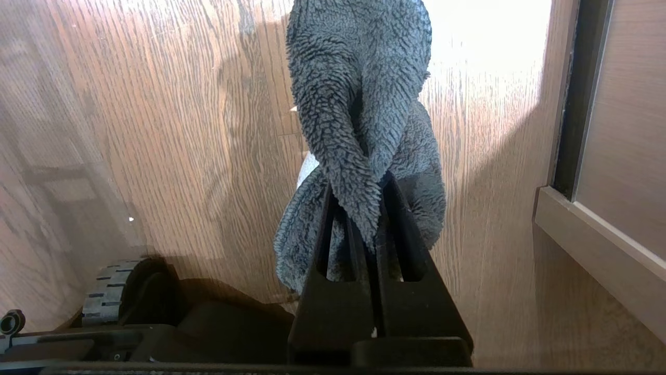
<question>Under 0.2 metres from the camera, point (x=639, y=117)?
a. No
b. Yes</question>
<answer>a</answer>
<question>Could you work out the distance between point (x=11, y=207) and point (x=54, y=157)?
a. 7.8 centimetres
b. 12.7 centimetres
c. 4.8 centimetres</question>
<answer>b</answer>
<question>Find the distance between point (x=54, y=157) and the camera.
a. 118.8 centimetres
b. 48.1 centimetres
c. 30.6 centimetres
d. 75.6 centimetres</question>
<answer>b</answer>
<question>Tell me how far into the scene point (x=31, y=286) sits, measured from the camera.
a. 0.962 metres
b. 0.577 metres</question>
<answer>b</answer>
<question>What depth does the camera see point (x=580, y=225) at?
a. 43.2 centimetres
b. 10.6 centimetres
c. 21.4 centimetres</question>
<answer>a</answer>
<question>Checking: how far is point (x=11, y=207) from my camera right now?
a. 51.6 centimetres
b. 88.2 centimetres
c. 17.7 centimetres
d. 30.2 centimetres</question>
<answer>a</answer>
